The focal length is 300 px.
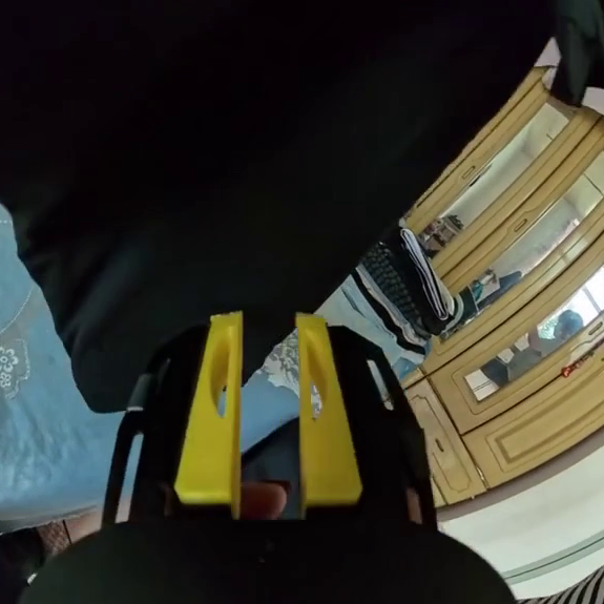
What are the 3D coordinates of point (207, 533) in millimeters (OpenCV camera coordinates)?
(-17, 44, 44)

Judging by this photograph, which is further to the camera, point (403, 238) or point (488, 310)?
point (488, 310)

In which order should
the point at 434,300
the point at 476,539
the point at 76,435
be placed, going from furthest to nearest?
the point at 476,539, the point at 434,300, the point at 76,435

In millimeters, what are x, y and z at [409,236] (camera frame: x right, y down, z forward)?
(338, -205, 895)

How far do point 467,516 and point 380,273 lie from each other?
1.298m

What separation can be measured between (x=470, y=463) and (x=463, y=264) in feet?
3.262

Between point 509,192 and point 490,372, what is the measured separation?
83.0 cm

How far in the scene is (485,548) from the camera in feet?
3.369

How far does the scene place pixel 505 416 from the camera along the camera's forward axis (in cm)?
117.1

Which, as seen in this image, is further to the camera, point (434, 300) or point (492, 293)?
point (492, 293)

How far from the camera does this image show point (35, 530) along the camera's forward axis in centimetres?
35.8

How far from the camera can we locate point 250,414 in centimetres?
44.0

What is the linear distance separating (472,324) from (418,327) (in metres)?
0.588

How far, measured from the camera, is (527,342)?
1.146 metres

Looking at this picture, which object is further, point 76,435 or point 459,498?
point 459,498

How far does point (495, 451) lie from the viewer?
1184mm

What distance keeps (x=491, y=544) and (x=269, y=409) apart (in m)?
1.570

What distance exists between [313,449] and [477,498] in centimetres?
172.9

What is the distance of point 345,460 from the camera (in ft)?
0.218

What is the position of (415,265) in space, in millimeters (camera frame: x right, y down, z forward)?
(353, -116, 889)

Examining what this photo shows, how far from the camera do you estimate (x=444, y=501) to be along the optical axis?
130.3 centimetres

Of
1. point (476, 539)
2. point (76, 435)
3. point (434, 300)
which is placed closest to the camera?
point (76, 435)

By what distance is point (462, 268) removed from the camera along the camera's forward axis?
1300 mm
